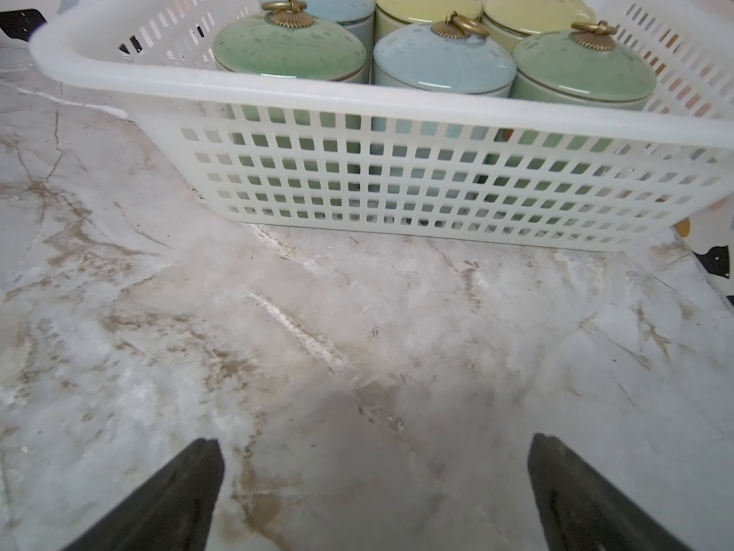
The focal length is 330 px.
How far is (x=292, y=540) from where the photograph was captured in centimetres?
12.9

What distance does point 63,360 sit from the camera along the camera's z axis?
6.51 inches

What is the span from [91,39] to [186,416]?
0.15 meters

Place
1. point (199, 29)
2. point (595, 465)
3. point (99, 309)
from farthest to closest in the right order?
point (199, 29), point (99, 309), point (595, 465)

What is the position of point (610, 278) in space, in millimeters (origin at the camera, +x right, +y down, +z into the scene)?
(159, 1, 209)

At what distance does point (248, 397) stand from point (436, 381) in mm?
92

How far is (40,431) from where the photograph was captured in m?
0.15

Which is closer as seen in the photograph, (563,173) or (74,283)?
(563,173)

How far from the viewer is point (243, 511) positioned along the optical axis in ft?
0.44

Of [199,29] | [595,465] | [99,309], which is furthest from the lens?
[199,29]

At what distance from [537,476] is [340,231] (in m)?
0.17

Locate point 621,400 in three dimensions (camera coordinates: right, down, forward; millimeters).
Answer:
(130, 59, 164)

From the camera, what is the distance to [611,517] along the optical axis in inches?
2.62

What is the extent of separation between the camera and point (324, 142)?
0.15 m

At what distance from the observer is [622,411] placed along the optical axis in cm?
16.1

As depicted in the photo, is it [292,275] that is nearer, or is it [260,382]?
[260,382]

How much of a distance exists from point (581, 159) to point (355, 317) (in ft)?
0.43

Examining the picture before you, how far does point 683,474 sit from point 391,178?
18.7 centimetres

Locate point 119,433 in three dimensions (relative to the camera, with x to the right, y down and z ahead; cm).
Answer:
(-10.8, 6.4, 14.8)

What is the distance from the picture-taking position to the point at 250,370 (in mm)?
166

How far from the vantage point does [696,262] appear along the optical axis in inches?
8.68

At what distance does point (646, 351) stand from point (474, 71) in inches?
6.76

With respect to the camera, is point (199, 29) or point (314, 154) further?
point (199, 29)
